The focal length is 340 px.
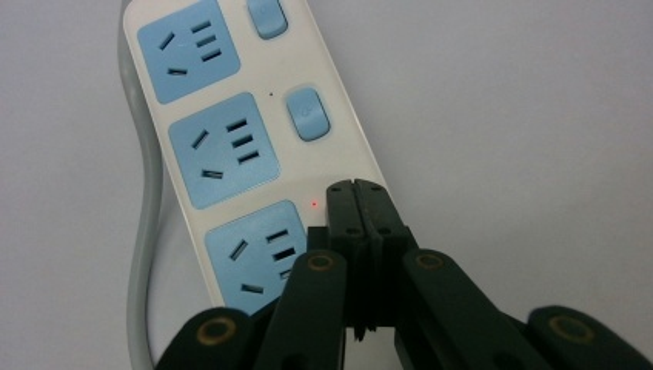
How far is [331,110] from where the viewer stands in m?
0.12

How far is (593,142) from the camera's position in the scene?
0.448 feet

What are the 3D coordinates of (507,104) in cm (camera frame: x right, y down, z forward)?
(7.7, -3.5, 14.3)

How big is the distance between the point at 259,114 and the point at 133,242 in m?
0.09

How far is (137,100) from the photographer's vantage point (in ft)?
0.42

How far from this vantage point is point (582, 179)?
13.5 cm

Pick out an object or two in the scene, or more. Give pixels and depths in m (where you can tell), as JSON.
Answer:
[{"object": "white power strip", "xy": [231, 145], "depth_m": 0.120}, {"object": "small lit red light", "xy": [313, 204], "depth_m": 0.115}, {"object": "grey cable", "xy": [142, 255]}]

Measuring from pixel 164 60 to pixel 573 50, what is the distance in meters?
0.17

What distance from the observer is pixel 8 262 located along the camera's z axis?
0.16 meters

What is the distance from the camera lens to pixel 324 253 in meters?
0.07

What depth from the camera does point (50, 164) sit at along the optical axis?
0.16 m

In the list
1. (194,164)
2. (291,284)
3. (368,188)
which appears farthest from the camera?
(194,164)

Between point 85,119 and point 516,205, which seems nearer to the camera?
point 516,205

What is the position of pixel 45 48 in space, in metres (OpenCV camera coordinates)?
(-0.144, -0.070, 0.170)

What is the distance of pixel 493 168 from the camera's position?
140 mm

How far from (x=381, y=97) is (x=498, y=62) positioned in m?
0.05

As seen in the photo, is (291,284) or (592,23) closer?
(291,284)

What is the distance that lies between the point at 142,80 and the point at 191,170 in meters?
0.04
